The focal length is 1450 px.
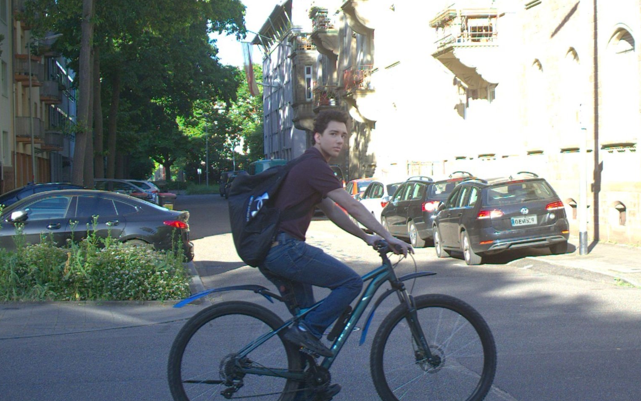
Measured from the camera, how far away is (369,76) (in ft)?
212

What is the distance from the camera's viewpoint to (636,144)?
26265 millimetres

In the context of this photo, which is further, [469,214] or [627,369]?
[469,214]

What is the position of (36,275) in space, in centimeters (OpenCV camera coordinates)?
(-359, 95, 1843)

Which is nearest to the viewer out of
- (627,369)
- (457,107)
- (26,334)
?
(627,369)

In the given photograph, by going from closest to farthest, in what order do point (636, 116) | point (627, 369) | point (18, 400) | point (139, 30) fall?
point (18, 400), point (627, 369), point (636, 116), point (139, 30)

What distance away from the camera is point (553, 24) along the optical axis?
32975mm

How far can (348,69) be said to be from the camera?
69504 millimetres

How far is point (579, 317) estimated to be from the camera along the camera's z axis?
14.4m

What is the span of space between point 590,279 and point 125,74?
5464 centimetres

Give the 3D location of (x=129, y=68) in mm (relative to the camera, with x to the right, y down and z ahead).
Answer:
(-9570, -6547, 72810)

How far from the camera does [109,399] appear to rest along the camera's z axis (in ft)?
31.4

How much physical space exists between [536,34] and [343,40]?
33.1 metres

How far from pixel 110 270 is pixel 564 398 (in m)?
10.1

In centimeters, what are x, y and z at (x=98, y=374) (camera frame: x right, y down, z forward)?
(-162, 126, 1062)

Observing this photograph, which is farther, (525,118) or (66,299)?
(525,118)

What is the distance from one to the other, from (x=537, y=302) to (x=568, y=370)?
21.2 ft

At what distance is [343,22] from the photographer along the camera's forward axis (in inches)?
2759

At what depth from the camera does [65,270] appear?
18.4m

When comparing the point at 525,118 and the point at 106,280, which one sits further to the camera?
the point at 525,118

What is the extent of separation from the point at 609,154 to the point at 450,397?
20644 mm

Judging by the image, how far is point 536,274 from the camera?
884 inches

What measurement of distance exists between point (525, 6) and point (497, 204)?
1215cm
